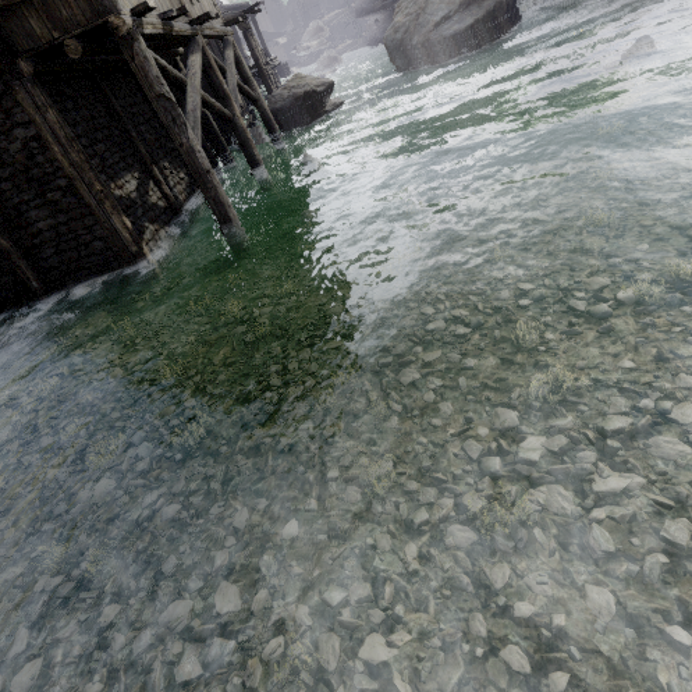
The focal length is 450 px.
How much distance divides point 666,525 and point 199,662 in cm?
332

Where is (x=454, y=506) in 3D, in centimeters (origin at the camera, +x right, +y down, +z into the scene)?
(86, 126, 365)

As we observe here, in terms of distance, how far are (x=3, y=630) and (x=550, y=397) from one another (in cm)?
524

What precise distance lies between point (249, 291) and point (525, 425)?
5513 millimetres

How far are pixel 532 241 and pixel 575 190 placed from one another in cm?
165

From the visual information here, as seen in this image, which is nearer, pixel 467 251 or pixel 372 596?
pixel 372 596

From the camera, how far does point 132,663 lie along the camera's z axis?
134 inches

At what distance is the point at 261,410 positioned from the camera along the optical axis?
5.30 metres

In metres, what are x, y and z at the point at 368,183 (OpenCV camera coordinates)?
(0.55, -4.13, 11.03)

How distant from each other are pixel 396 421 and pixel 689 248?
3948 millimetres

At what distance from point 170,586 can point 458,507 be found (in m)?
2.49

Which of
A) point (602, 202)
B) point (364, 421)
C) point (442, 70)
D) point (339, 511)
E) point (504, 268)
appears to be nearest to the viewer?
point (339, 511)

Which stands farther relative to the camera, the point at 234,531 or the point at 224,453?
the point at 224,453

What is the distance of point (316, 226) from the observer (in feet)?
31.9

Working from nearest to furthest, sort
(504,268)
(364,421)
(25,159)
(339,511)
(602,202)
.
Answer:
(339,511) → (364,421) → (504,268) → (602,202) → (25,159)

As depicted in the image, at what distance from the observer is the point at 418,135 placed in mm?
13002

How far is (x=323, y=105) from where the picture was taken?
21423 millimetres

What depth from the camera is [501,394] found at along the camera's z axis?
4380 millimetres

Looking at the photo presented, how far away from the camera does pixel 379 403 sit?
4676mm

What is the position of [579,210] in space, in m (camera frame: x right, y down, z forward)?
(3.44, -2.01, 6.58)

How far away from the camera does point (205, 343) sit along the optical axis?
6.99 m

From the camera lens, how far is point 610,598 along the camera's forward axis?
2848 millimetres

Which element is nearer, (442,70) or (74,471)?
(74,471)
